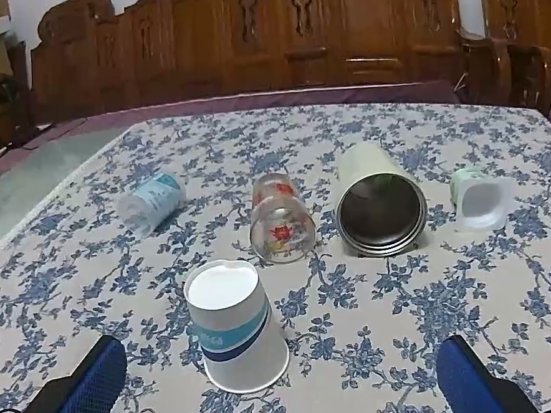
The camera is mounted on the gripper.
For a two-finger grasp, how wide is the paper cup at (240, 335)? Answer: It measures about 5.5 cm.
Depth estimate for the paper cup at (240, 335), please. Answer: 24.8 cm or so.
